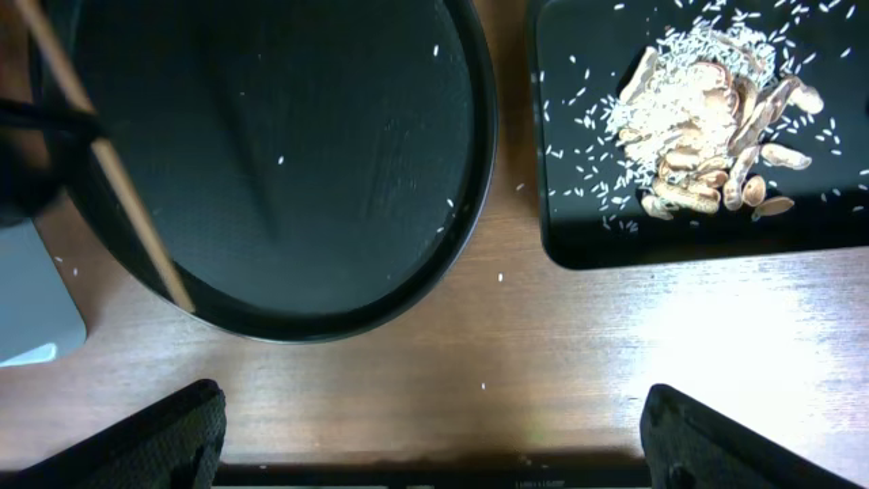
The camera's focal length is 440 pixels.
Prompt: Where does the chopstick @ x=37, y=22 sit laterally compared with the fingertips? No need to be exact.
Response: Should be 31 cm to the left.

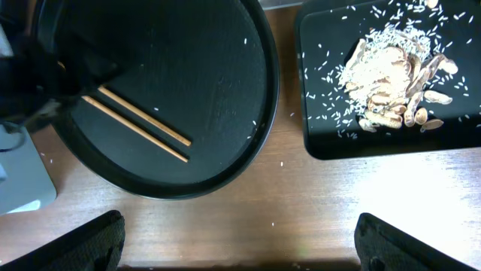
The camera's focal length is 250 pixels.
Prompt: Where does the chopstick @ x=151, y=138 sit laterally compared with the fingertips? No need to be exact.
Response: Should be 14 cm to the left.

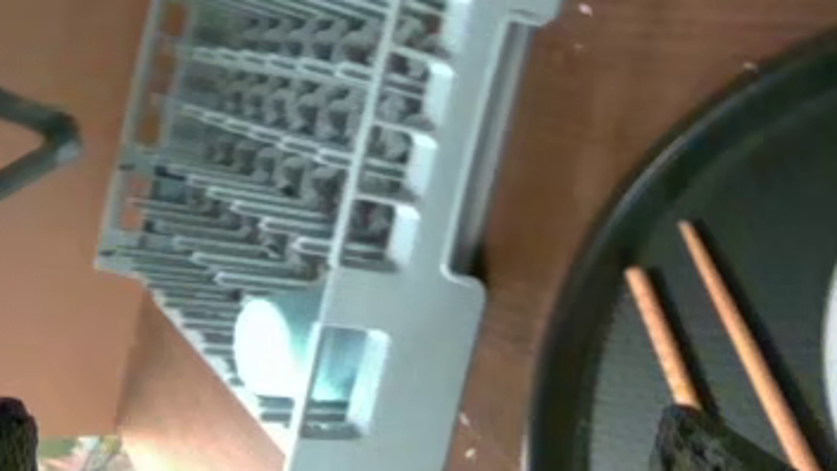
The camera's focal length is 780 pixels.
Prompt: Where does the chopstick @ x=769, y=396 sit laterally compared with the fingertips? No need to be exact.
Response: Should be 17 cm to the right.

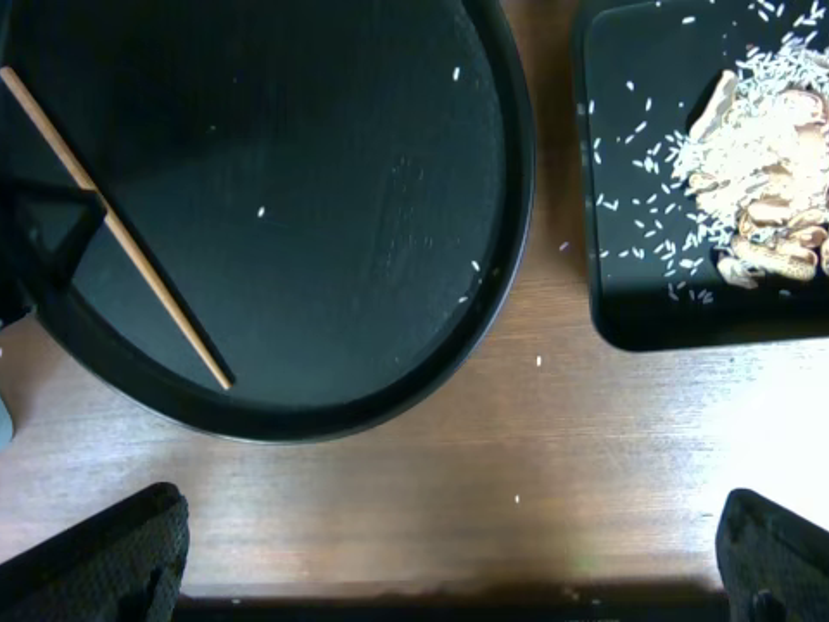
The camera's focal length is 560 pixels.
Prompt: Where does the chopstick @ x=11, y=78 sit laterally compared with the fingertips? No need to be exact.
Response: Should be 28 cm to the left.

